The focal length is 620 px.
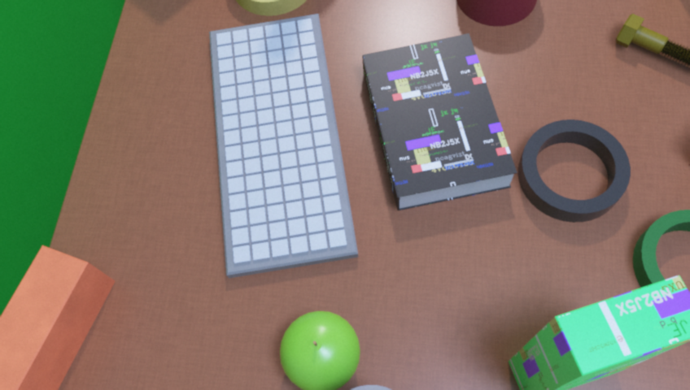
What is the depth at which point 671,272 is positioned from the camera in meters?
0.588

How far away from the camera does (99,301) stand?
1.988 ft

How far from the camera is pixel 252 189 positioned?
0.637 m

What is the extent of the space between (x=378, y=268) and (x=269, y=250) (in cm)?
10.9

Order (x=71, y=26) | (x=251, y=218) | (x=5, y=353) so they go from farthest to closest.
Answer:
(x=71, y=26)
(x=251, y=218)
(x=5, y=353)

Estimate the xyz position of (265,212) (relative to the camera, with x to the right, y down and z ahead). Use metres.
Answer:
(-0.080, 0.018, 0.628)

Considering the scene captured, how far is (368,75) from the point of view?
0.663 meters

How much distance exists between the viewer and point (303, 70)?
0.695 m

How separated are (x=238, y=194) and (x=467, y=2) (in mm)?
340

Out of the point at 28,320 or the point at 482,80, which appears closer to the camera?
the point at 28,320

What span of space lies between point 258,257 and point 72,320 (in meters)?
0.179

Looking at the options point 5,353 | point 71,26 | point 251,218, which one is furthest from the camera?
point 71,26

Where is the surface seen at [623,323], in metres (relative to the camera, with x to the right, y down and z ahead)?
(0.178, 0.082, 0.397)

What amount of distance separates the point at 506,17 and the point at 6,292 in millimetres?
860

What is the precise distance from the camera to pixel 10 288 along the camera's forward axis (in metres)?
1.007

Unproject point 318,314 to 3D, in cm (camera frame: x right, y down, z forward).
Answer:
(-2.3, 10.5, 54.1)

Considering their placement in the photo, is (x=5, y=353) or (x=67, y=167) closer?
(x=5, y=353)

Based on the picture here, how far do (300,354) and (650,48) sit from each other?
496mm

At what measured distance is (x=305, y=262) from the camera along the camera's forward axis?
60.6cm

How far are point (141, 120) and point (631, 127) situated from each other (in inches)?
20.98

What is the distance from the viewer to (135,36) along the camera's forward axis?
75.0cm

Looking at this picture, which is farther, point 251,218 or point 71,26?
point 71,26

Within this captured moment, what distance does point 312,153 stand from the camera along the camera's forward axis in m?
0.648
